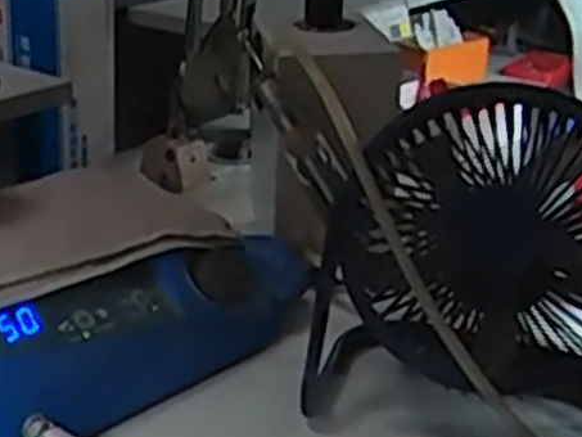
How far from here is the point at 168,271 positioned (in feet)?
1.92

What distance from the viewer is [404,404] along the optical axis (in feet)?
1.89

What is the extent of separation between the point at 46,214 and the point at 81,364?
0.357 ft

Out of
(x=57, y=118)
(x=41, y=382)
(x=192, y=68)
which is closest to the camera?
(x=41, y=382)

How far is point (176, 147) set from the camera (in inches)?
32.79

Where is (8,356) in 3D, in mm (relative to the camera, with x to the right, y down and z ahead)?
(-144, 71, 502)

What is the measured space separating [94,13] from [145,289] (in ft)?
0.86

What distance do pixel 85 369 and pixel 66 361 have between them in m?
0.01

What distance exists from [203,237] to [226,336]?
6.4 centimetres

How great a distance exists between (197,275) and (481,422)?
188 millimetres

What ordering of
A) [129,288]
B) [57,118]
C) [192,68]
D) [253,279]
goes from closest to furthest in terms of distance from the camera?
[129,288] < [253,279] < [57,118] < [192,68]

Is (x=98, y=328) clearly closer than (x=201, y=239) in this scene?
Yes

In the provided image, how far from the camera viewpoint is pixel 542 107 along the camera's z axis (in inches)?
21.94

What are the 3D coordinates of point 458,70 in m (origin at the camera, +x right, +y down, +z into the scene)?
(0.222, -0.198, 1.324)

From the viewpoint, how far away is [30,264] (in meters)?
0.54

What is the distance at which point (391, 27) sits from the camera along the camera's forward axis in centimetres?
103.3

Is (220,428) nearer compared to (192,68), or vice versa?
(220,428)

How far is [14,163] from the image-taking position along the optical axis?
0.75 m

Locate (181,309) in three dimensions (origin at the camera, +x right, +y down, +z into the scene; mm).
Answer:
(-65, 54, 587)

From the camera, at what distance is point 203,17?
32.69 inches

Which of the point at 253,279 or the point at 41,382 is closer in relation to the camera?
the point at 41,382

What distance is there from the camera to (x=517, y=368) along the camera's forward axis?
58.0 centimetres

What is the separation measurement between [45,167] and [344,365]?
29.0 cm
